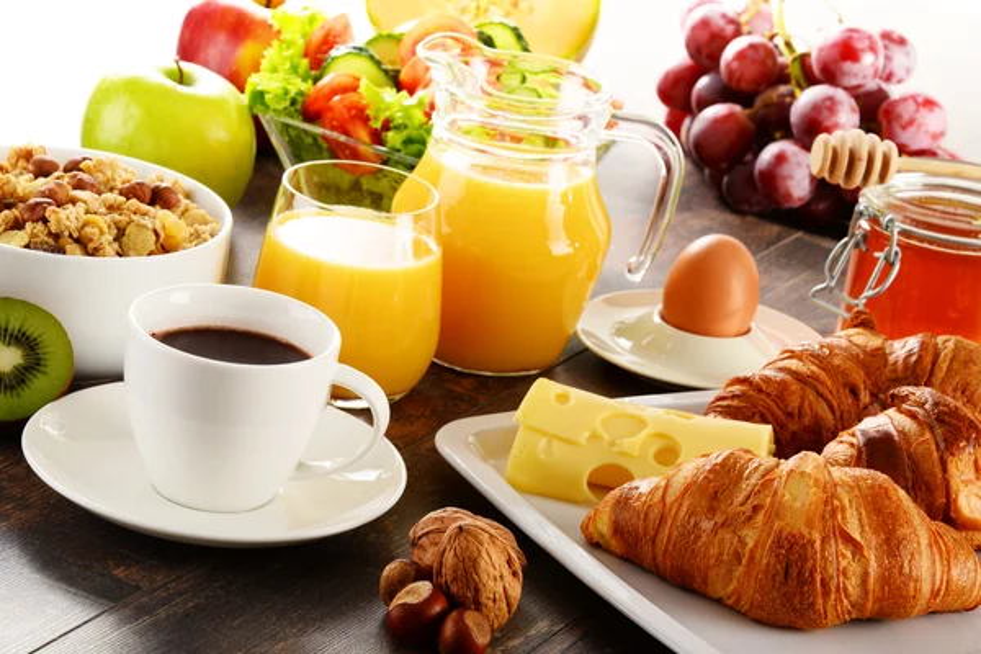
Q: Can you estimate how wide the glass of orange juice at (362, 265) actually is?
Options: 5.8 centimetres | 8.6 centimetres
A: 8.6 centimetres
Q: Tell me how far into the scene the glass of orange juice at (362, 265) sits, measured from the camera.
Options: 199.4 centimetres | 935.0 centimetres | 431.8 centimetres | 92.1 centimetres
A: 92.1 centimetres
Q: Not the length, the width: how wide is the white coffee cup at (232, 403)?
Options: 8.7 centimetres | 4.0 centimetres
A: 8.7 centimetres
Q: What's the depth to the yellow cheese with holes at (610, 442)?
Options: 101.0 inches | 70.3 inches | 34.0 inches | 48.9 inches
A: 34.0 inches
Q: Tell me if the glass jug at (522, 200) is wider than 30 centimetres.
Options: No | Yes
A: No
